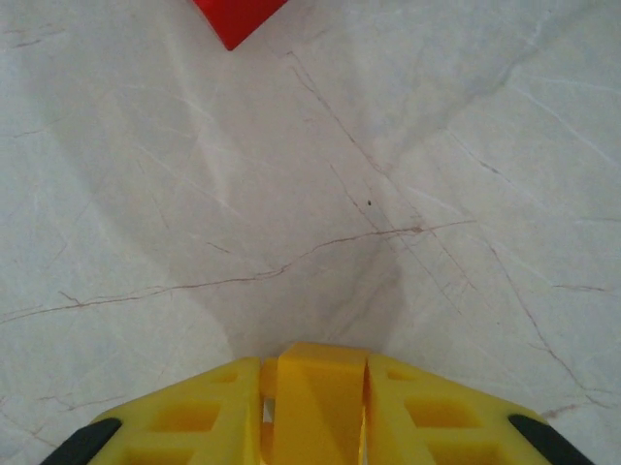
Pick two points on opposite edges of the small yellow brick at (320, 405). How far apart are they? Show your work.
Actual size ≈ 1.9 cm
Endpoints: (275, 403), (363, 408)
Size in the image = √((363 − 275)² + (408 − 403)²) = 88 px
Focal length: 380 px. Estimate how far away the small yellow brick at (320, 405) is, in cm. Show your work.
Depth = focal length × actual size / size in the image = 380 × 1.9 / 88 = 8.2 cm
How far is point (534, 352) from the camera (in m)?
0.091
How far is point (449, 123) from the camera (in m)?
0.096
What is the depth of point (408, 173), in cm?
9.7
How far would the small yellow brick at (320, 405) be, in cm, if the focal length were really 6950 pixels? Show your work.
Depth = focal length × actual size / size in the image = 6950 × 1.9 / 88 = 150.1 cm
